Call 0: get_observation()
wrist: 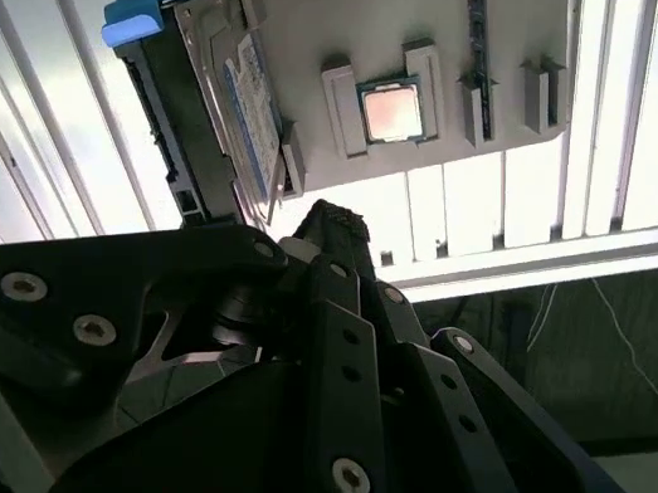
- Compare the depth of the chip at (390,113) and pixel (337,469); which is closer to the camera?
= pixel (337,469)
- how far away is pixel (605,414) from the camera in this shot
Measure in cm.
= 164.5
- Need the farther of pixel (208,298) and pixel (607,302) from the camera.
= pixel (607,302)
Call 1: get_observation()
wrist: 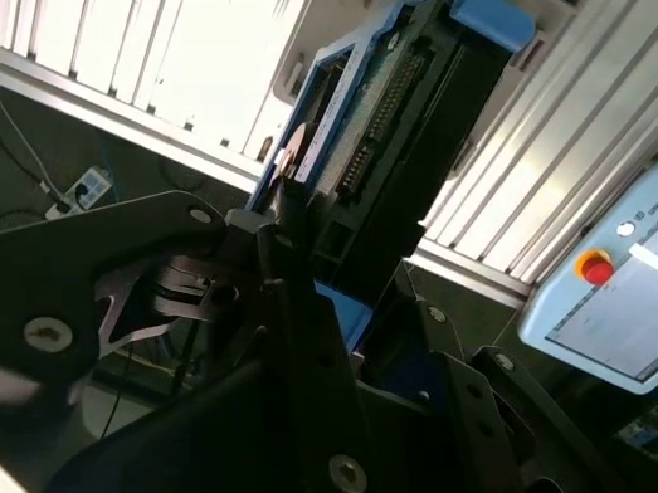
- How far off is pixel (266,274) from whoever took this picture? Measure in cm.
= 10.2
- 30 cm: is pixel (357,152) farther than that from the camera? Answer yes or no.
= no
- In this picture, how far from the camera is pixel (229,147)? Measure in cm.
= 52.1
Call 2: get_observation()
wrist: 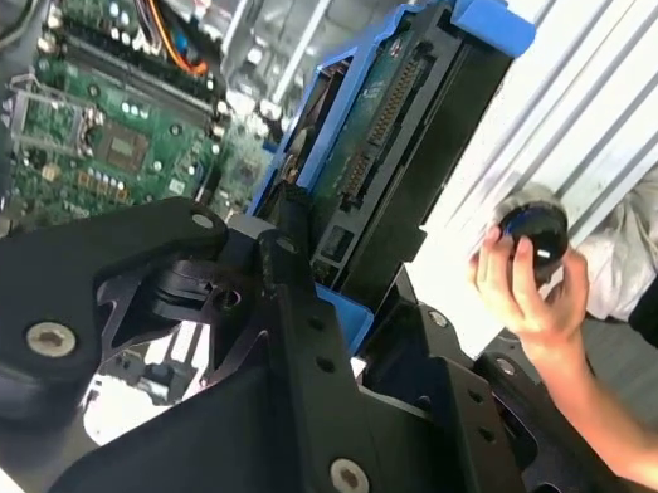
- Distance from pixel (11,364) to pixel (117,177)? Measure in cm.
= 43.7
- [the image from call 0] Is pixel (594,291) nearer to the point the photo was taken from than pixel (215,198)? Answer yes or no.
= no
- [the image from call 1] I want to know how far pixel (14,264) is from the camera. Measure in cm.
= 7.3
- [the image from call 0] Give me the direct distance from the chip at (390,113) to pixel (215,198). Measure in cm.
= 15.9
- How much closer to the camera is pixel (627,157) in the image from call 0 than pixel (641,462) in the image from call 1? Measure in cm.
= 157.7
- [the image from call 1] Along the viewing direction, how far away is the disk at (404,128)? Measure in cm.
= 12.0
